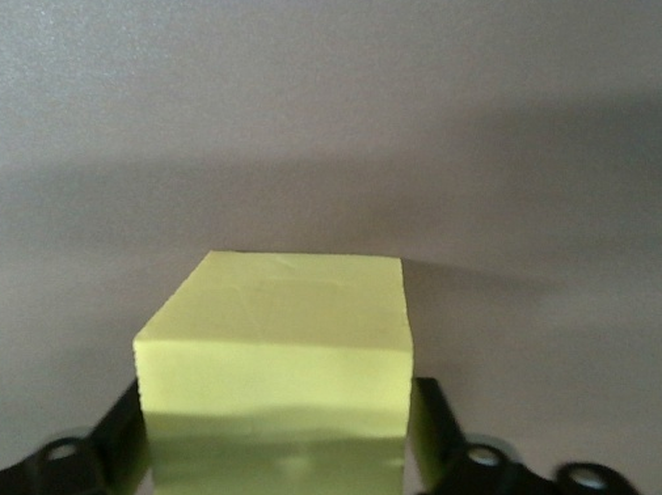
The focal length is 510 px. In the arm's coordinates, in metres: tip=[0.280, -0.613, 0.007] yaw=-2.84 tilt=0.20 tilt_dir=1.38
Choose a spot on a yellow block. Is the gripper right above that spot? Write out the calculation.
Yellow block: at (273, 363)
Where the gripper would land: (288, 409)
Error right in the picture: about 0.005 m (as if seen from straight overhead; perspective puts the point's pixel left of the landing spot)
Error up in the picture: about 0.042 m
Picture right, in the arm's axes = (cos(yaw), sin(yaw)) = (cos(-2.84), sin(-2.84)) = (-0.955, -0.297)
Picture up, in the arm's axes = (-sin(yaw), cos(yaw)) = (0.297, -0.955)
Move = error right * picture right + error up * picture up = 0.005 * (-0.955, -0.297) + 0.042 * (0.297, -0.955) = (0.008, -0.042) m
Goal = tip + move = (0.280, -0.613) + (0.008, -0.042) = (0.288, -0.655) m
Distance to move = sqrt(0.008^2 + (-0.042)^2) = 0.043 m
Lined up (within 0.02 m)? 0.043 >= 0.02, so no
